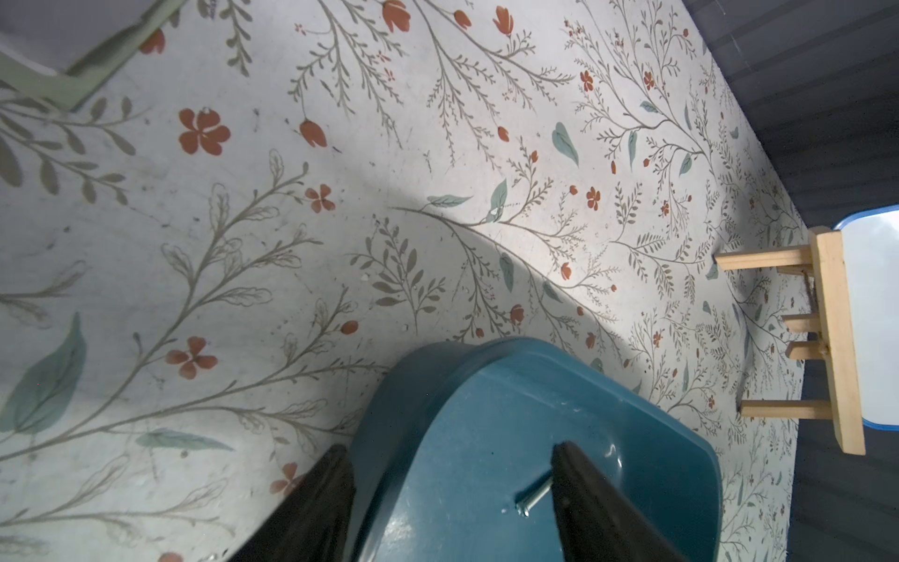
How far away is the thin screw near (x=532, y=498) from the hand's fingertips? 12.7 centimetres
